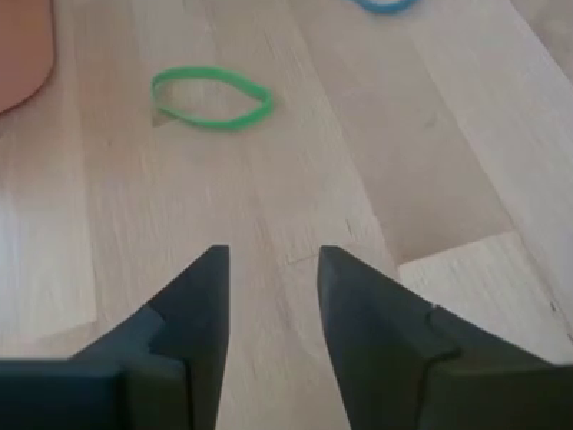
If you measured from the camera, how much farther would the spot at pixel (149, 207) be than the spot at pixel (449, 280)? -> 4.4 cm.
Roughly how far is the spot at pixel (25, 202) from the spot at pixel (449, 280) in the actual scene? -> 22.8 cm.
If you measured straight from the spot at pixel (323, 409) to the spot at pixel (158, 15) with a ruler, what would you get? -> 24.7 cm.
